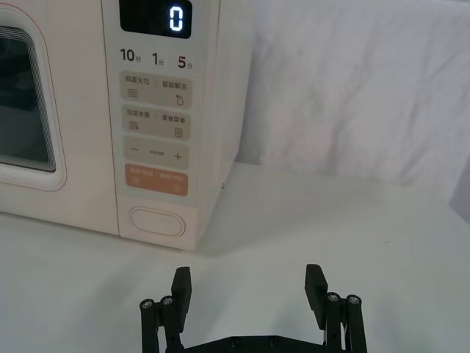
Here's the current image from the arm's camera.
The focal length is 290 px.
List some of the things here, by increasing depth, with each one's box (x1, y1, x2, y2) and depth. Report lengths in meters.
1. white microwave oven: [0, 0, 253, 249], 0.238 m
2. white fabric curtain: [239, 0, 470, 221], 0.535 m

